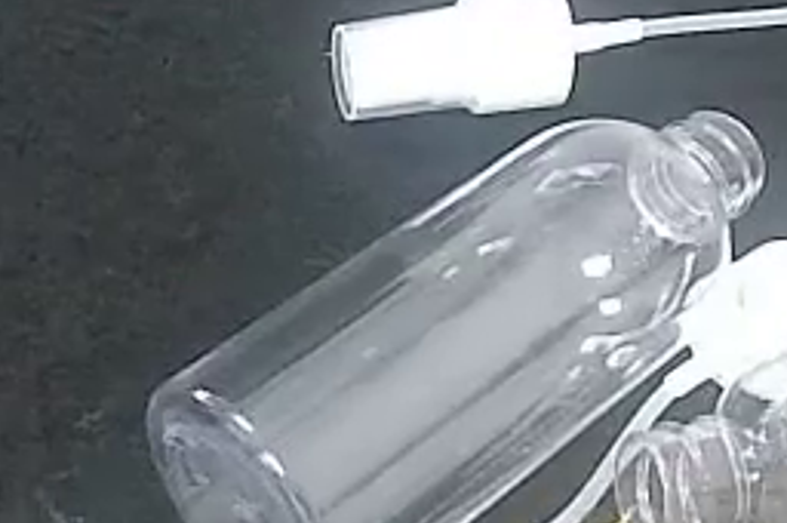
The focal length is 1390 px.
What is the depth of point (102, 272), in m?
0.238
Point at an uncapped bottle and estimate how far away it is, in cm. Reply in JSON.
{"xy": [447, 364], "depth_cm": 19.4}
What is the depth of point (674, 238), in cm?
21.6
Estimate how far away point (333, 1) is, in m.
0.279
